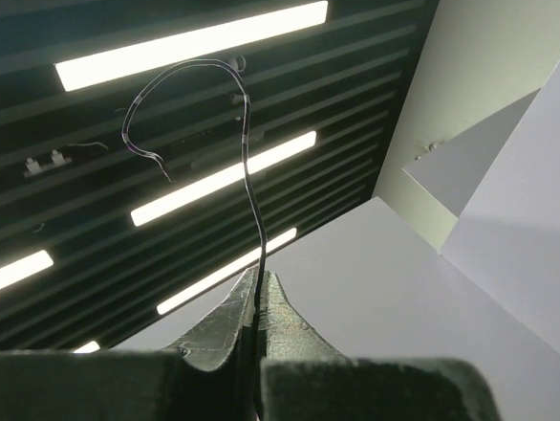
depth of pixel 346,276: 109 centimetres
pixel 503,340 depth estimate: 99 centimetres
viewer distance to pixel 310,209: 323 centimetres
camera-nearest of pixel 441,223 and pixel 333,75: pixel 333,75
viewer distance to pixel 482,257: 105 centimetres
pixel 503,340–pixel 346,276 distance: 45 centimetres
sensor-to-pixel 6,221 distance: 150 centimetres
